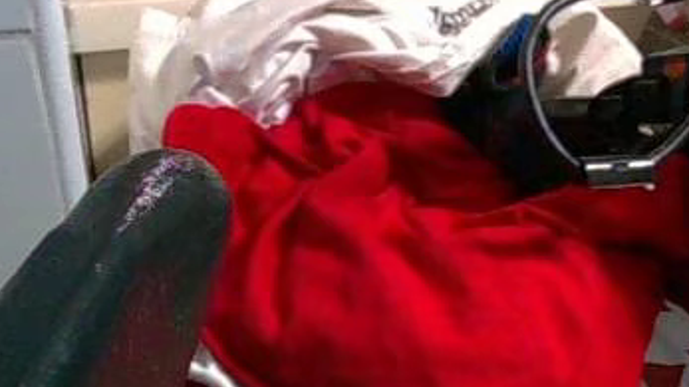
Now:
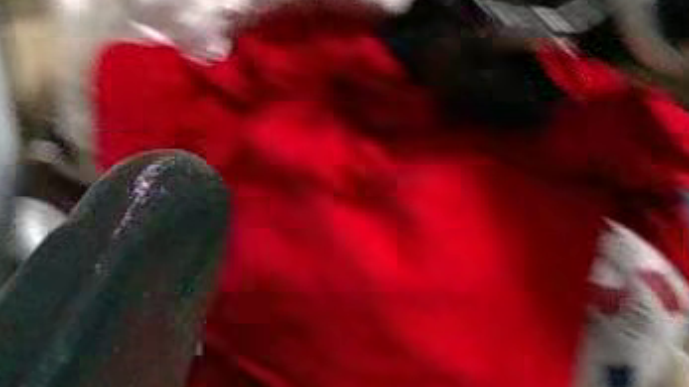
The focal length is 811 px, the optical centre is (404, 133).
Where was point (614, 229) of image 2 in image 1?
[668, 307]
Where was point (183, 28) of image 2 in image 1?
[247, 92]
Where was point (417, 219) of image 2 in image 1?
[469, 286]
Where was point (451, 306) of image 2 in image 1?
[500, 374]
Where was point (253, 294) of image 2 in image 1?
[306, 352]
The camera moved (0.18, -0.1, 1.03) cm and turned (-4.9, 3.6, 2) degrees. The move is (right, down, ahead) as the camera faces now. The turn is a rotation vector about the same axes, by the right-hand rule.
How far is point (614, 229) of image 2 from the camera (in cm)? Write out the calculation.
In image 1: (668, 307)
Lens distortion: small
With the camera's turn undone = (668, 307) rotated by (4.9, -3.6, -2) degrees = (614, 225)
Shift in y = 225 - 229 = -4 px, too small to triangulate
Depth by eye ≈ 32.3 cm
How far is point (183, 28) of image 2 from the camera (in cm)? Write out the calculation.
In image 1: (247, 92)
Lens distortion: small
With the camera's turn undone = (247, 92) rotated by (4.9, -3.6, -2) degrees = (189, 27)
Shift in x = 189 - 183 = 6 px, too small to triangulate
Depth by eye ≈ 38.0 cm
